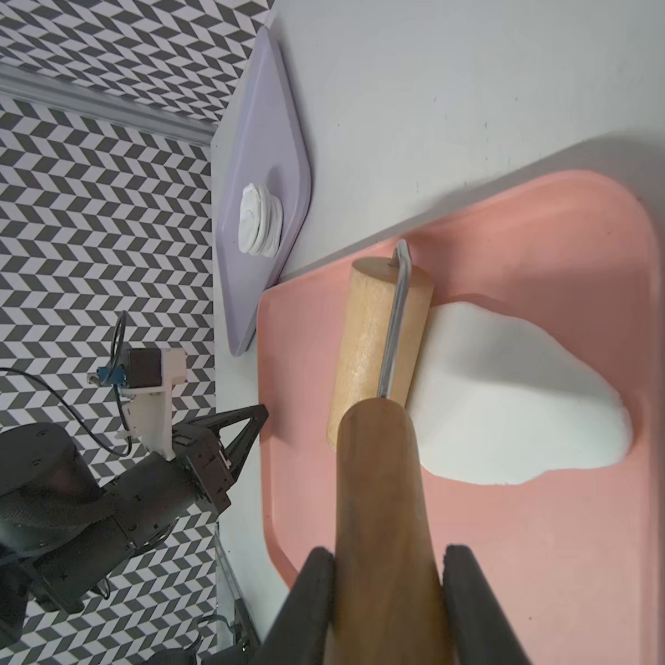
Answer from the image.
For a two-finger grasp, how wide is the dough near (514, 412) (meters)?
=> 0.062
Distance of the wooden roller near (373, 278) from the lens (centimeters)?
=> 16.9
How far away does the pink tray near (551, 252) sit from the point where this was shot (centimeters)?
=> 13.8
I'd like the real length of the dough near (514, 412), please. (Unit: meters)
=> 0.095
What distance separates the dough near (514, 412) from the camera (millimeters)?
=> 148
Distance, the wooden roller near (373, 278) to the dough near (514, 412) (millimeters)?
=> 79
